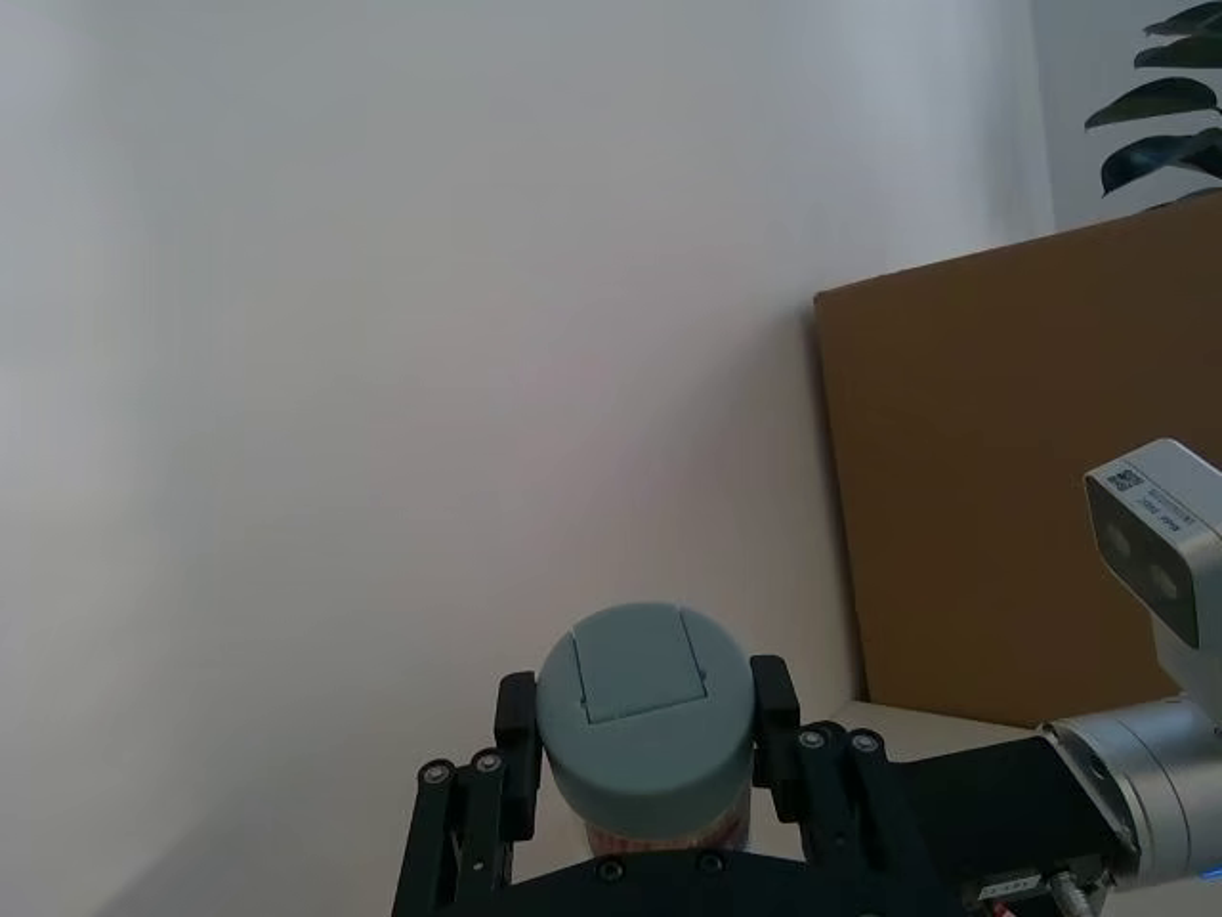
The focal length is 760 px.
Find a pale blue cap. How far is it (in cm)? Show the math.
Location: (640, 713)
Opposite edges: (539, 725), (753, 725)
Size in pixels = 753 - 539 = 214 px
True size ~ 4.9 cm
Distance = focal length * true size / size in pixels = 760 * 4.9 / 214 = 17.4 cm
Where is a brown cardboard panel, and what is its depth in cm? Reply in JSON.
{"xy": [993, 480], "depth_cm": 79.0}
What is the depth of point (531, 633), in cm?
60.1
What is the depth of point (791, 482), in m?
0.877
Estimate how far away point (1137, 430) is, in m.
0.702
